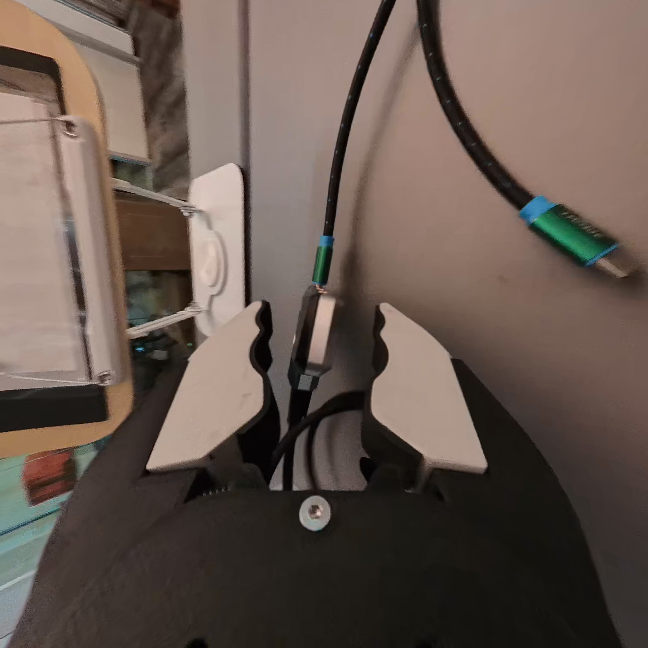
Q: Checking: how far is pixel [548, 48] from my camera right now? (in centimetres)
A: Pixel [548, 48] sits about 11.0 cm away.
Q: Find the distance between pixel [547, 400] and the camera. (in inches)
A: About 4.9 in.
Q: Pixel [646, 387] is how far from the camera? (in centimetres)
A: Estimated at 10.3 cm.
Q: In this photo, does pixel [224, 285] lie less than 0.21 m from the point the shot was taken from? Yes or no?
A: No
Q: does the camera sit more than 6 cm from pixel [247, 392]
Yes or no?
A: Yes
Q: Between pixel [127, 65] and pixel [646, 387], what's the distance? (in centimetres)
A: It comes to 449.2 cm.
